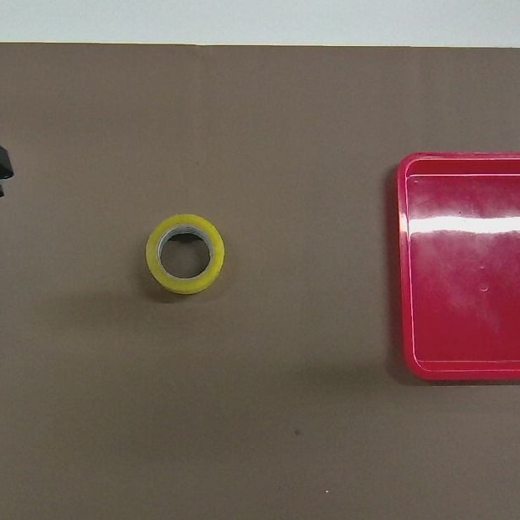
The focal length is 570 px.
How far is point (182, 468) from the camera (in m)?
0.829
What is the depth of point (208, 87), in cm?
88.8
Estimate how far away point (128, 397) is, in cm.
84.0
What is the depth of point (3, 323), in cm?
85.1
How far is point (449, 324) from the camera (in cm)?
84.6
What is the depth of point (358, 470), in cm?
82.9
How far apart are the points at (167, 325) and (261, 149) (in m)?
0.305
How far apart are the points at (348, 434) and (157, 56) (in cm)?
64.1
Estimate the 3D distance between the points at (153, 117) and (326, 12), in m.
0.327
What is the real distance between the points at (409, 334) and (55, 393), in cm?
52.1
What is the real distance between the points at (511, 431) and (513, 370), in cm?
9.5
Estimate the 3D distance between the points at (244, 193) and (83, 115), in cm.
27.6
